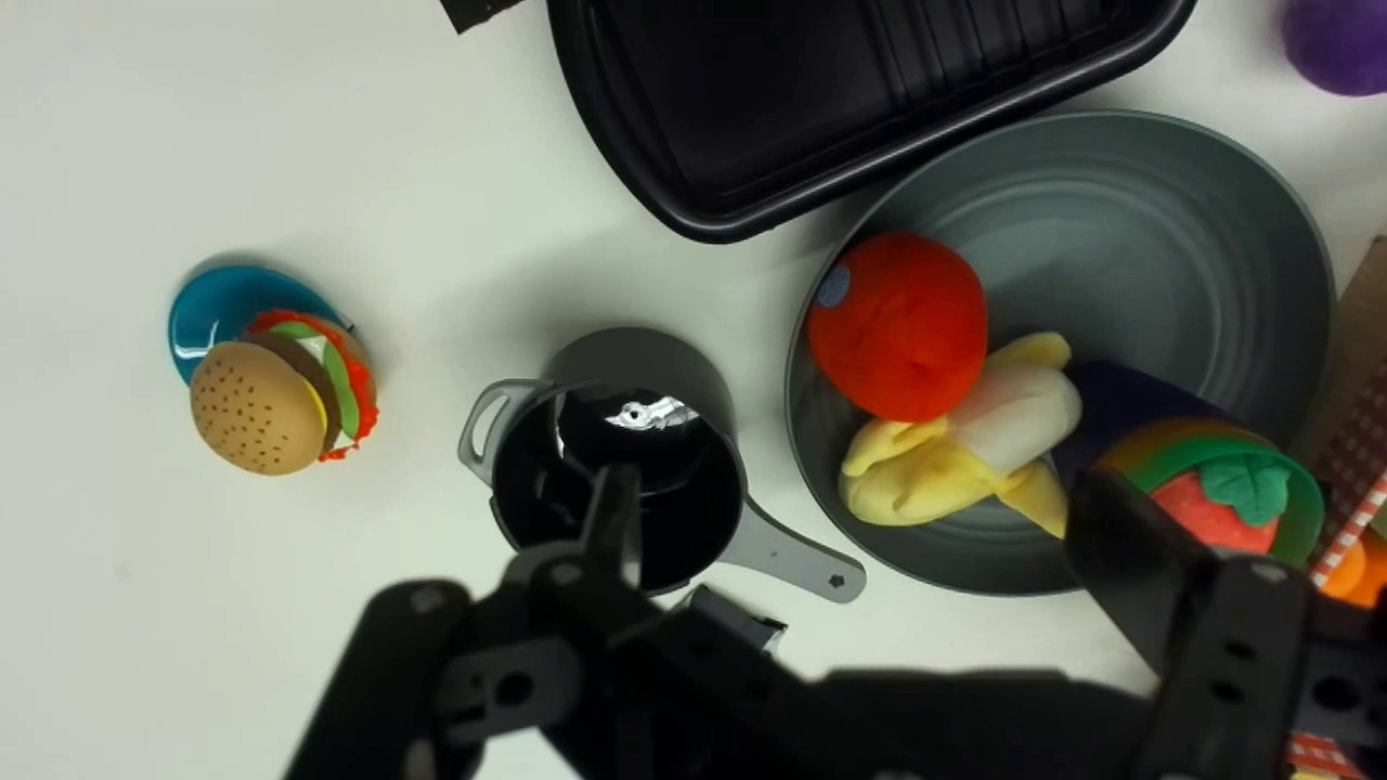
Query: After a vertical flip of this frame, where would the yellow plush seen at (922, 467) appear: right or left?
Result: right
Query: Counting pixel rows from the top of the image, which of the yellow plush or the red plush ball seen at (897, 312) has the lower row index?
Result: the red plush ball
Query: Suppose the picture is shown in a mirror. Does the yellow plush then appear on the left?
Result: yes
